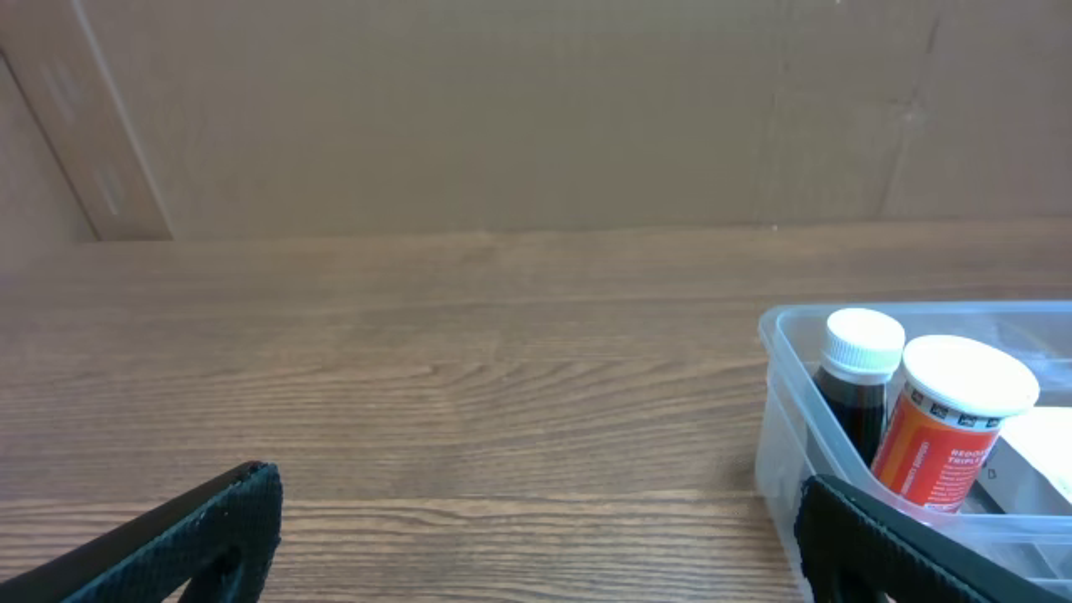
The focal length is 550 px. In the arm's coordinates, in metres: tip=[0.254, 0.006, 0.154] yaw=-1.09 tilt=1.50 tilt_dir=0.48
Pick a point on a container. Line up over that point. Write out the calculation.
Container: at (806, 446)
Going straight down, the gripper lands: below the picture
Offset right in the picture ~ 0.111 m
Offset up in the picture ~ 0.101 m
Picture right, in the arm's axes = (cos(yaw), sin(yaw)) = (cos(-1.09), sin(-1.09)) = (0.462, -0.887)
Picture up, in the arm's axes = (-sin(yaw), cos(yaw)) = (0.887, 0.462)
Move = offset right * picture right + offset up * picture up = 0.111 * (0.462, -0.887) + 0.101 * (0.887, 0.462) = (0.141, -0.052) m
Goal = tip + move = (0.254, 0.006) + (0.141, -0.052) = (0.395, -0.046) m
Distance to move = sqrt(0.141**2 + (-0.052)**2) = 0.150 m
Already lined up (within 0.02 m)? 0.150 >= 0.02, so no
